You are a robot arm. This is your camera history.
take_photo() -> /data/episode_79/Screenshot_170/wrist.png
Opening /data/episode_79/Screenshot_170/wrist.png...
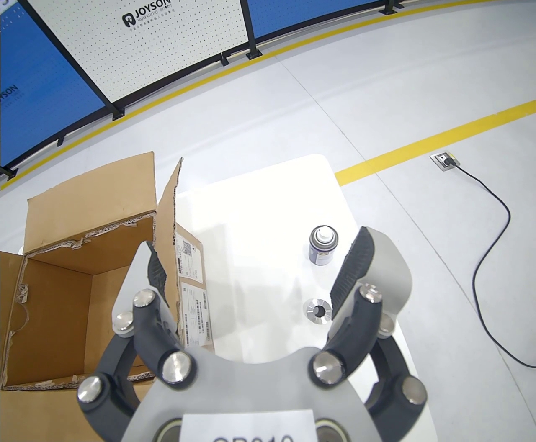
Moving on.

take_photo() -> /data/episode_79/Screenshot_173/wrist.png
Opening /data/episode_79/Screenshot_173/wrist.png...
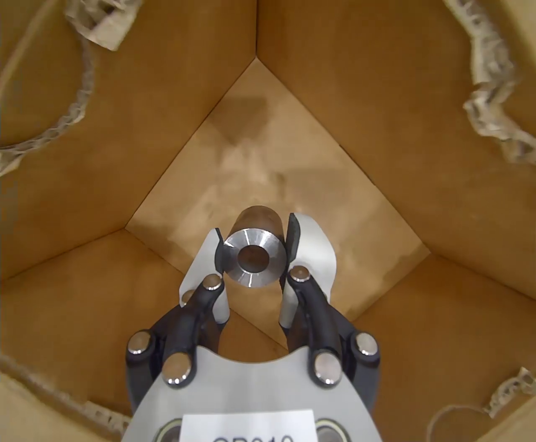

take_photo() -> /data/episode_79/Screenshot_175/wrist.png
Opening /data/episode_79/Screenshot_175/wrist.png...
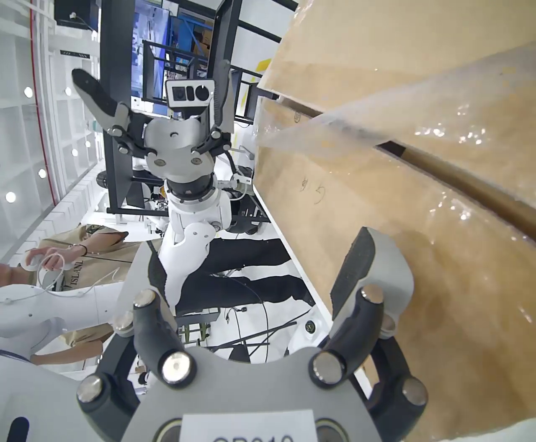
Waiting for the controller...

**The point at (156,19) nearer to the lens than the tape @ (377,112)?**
No

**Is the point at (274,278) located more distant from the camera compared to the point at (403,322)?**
Yes

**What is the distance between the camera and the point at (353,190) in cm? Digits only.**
12.9

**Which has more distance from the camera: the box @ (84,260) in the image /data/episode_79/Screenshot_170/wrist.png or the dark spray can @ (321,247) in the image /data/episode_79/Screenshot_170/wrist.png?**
box

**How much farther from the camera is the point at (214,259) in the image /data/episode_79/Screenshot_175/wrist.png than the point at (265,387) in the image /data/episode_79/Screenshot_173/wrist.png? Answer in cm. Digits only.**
86.2

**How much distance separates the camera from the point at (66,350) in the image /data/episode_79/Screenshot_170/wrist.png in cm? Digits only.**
38.1

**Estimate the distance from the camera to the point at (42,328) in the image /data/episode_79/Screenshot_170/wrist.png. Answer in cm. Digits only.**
35.3

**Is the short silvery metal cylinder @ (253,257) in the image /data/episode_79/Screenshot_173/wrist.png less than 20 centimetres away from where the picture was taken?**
Yes

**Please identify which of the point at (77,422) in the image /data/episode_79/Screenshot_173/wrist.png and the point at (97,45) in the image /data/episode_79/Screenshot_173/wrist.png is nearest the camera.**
point at (97,45) in the image /data/episode_79/Screenshot_173/wrist.png

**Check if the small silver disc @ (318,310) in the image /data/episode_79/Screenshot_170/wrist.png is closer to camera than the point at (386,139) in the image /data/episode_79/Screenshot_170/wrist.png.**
Yes

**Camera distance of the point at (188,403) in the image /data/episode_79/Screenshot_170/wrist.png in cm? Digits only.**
5.1

